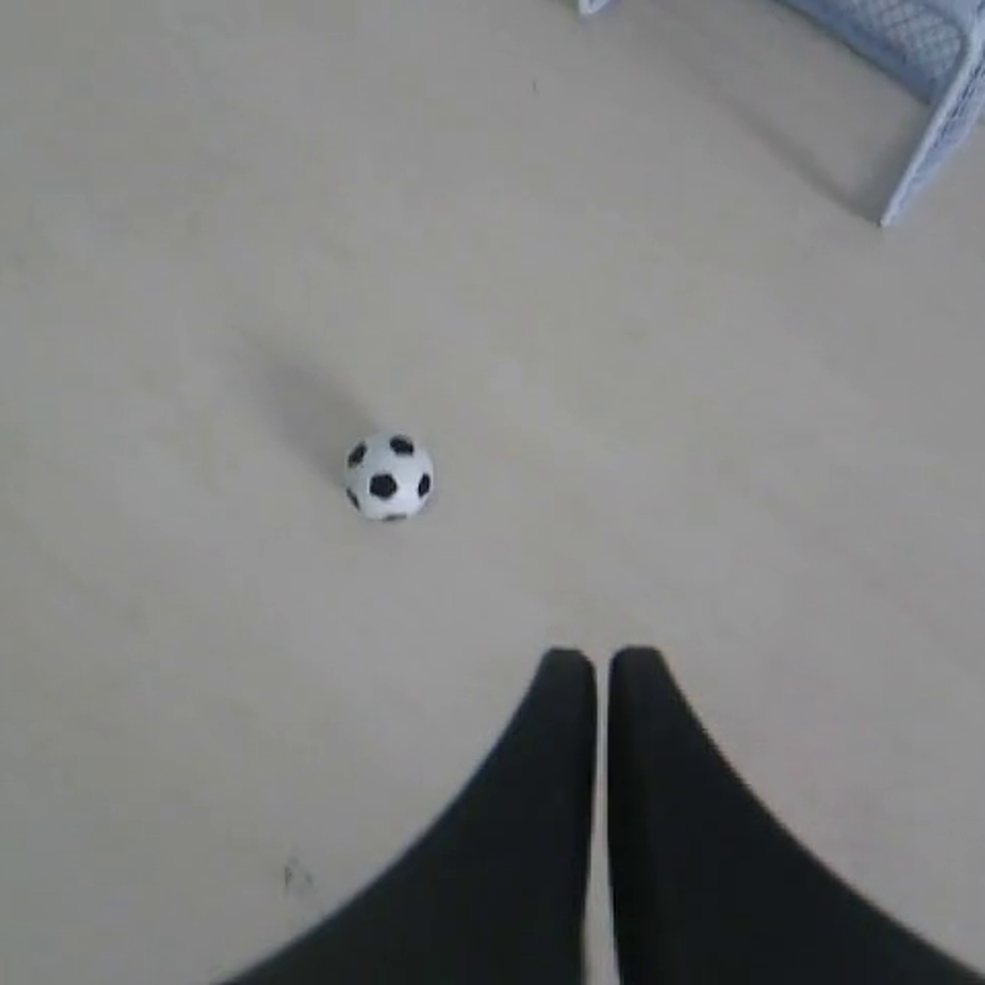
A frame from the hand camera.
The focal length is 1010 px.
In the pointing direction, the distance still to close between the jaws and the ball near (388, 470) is 0.272 m.
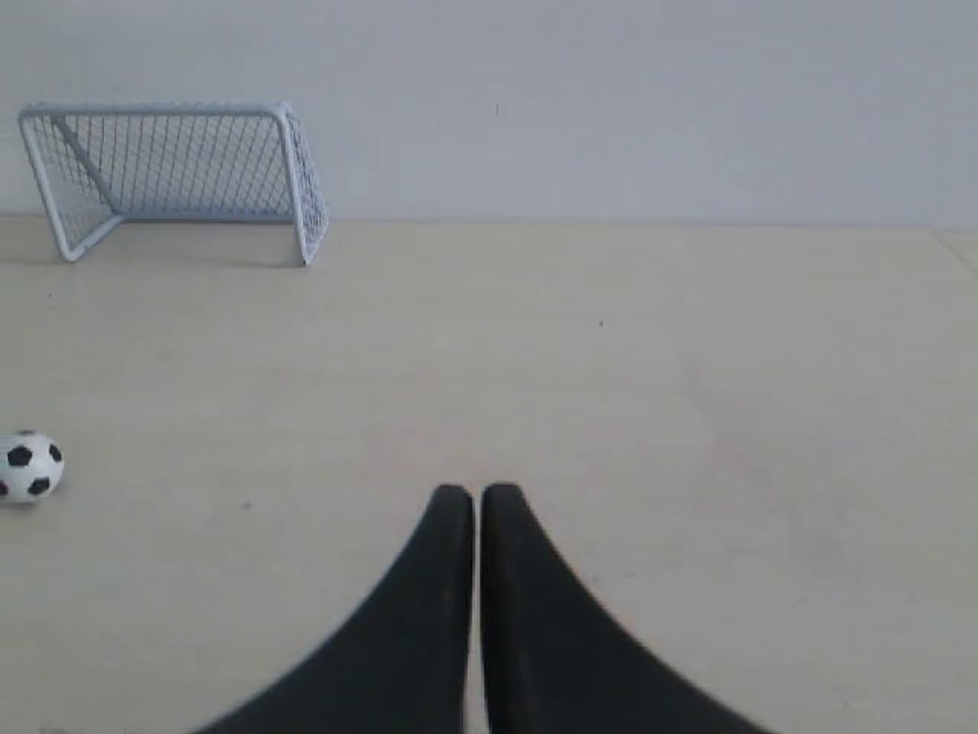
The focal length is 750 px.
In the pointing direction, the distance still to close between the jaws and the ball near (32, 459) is 0.236 m.
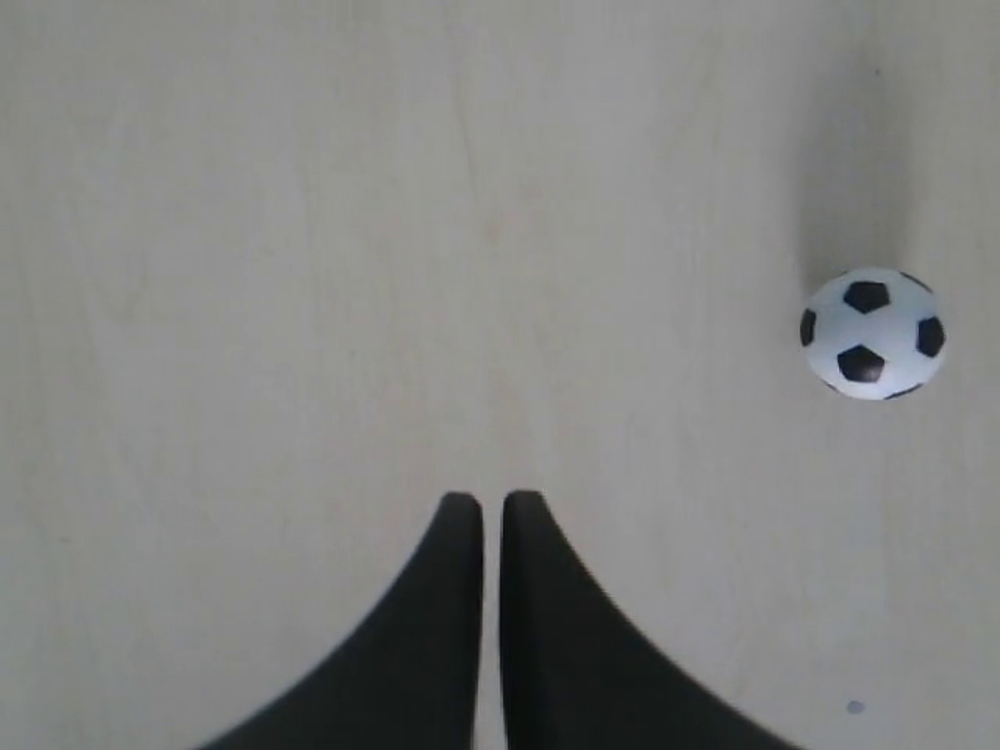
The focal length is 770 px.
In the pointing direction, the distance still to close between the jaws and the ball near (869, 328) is 0.083 m.
